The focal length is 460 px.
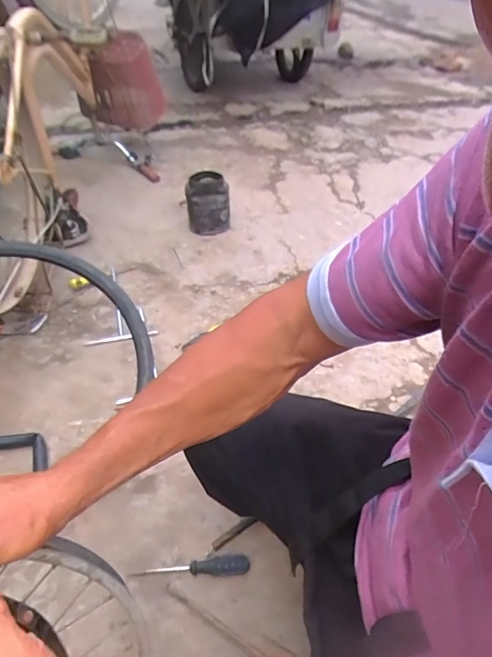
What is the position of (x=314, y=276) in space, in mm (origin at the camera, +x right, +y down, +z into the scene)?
(57, -43, 379)

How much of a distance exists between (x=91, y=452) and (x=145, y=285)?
103.3cm

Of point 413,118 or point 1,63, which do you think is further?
point 413,118

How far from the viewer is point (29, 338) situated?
116.6cm

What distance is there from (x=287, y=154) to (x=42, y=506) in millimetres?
2003

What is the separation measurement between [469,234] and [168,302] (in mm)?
1071

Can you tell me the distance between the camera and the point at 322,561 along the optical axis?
496 mm

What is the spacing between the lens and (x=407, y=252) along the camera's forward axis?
322 mm

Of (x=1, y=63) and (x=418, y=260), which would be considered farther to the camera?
(x=1, y=63)

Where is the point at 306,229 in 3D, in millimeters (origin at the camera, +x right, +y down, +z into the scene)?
(213, -349, 1619)

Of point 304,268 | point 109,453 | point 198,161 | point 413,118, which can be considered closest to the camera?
point 109,453

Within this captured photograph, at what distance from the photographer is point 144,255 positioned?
147.3 cm

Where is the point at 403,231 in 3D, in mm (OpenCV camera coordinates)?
(113, -69, 327)

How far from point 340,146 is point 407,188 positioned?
1.373 ft

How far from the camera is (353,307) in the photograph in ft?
1.185

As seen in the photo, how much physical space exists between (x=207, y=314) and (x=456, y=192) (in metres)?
0.995

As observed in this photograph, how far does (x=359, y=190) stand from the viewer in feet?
6.074

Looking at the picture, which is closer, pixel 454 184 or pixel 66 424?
pixel 454 184

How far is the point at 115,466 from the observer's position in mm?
379

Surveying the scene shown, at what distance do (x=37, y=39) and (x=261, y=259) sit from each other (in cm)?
83.9

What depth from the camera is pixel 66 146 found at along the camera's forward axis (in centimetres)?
200.1

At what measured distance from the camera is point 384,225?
1.131ft

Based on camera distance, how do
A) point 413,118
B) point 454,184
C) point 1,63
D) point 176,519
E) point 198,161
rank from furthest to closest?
point 413,118 → point 198,161 → point 1,63 → point 176,519 → point 454,184
